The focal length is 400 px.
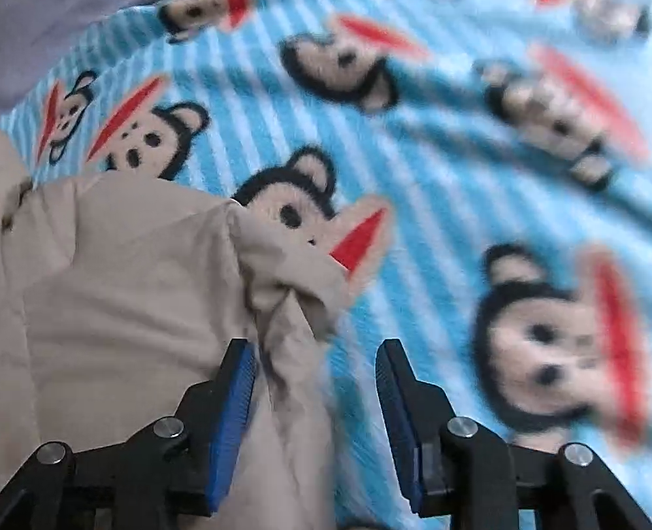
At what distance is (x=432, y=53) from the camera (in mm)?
151

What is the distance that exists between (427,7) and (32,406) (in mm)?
245

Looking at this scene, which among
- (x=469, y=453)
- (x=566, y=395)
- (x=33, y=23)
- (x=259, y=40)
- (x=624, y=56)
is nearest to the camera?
(x=469, y=453)

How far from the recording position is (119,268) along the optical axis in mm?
137

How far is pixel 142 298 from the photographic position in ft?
0.426

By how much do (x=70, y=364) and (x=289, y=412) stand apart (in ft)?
0.274

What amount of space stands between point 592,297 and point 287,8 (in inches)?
7.76

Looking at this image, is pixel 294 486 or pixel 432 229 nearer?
pixel 294 486

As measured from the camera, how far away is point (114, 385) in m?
0.118

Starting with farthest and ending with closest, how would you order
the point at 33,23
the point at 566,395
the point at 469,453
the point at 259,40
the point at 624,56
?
1. the point at 33,23
2. the point at 259,40
3. the point at 624,56
4. the point at 566,395
5. the point at 469,453

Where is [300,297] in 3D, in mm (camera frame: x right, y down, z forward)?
(-8, 10, 126)

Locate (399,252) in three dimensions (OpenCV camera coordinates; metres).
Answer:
(0.024, -0.004, 0.132)

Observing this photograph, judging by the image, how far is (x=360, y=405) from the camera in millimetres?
119

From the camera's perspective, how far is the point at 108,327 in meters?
0.127

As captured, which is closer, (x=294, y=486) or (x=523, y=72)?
(x=294, y=486)

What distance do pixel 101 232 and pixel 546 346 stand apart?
16.6cm

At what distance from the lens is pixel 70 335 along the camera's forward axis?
12.8 centimetres

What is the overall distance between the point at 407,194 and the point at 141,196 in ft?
0.343

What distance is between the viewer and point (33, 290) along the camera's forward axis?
0.458 feet

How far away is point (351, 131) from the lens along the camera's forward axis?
0.153 metres

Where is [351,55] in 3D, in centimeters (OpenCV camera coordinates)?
(1.2, -9.3, 16.2)

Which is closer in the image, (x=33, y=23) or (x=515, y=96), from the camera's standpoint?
(x=515, y=96)

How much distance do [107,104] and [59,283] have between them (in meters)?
0.121
